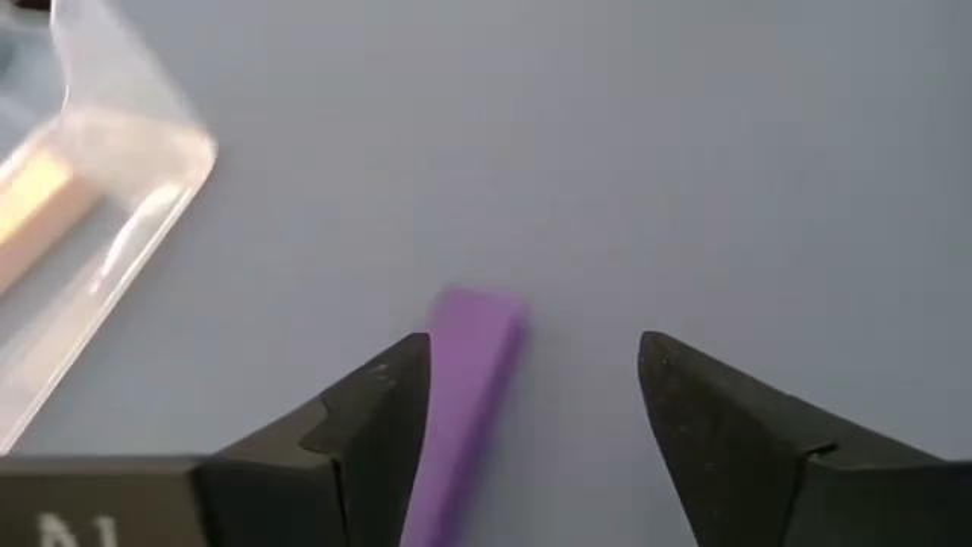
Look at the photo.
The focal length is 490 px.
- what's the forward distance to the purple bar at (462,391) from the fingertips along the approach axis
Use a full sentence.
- Along the gripper's pointing direction, the purple bar at (462,391) lies ahead of the fingertips by 2.3 cm.
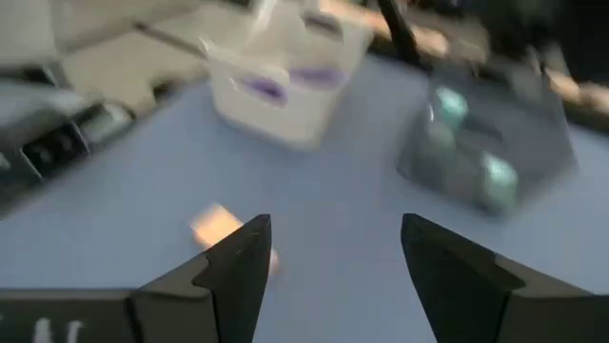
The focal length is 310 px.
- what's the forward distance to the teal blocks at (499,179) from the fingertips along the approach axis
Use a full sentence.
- Along the gripper's pointing direction, the teal blocks at (499,179) lies ahead of the fingertips by 16.6 cm.
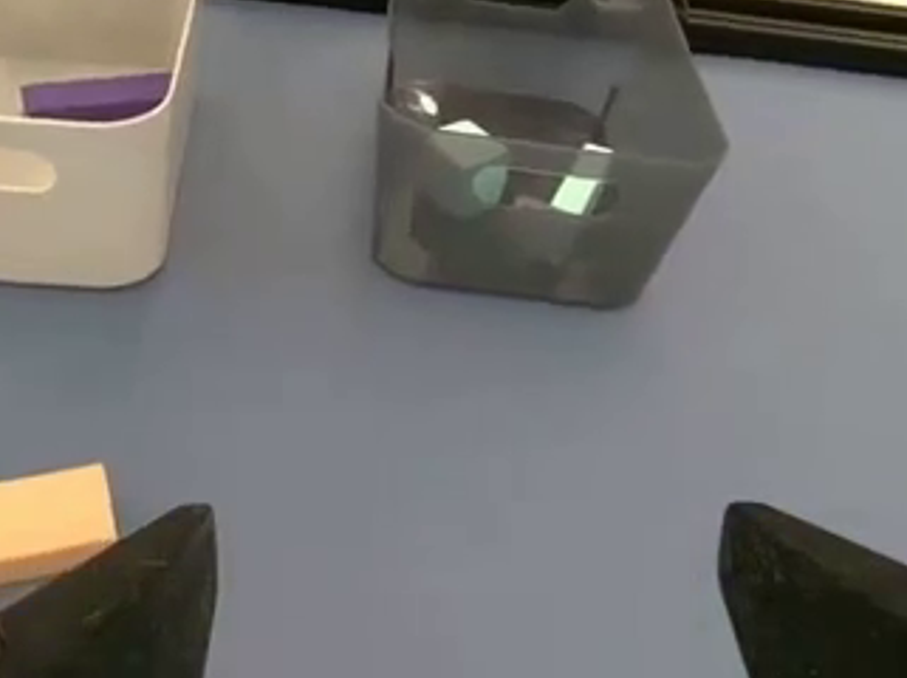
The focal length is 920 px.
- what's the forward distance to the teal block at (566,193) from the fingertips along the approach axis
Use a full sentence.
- Along the gripper's pointing direction, the teal block at (566,193) lies ahead of the fingertips by 26.0 cm.
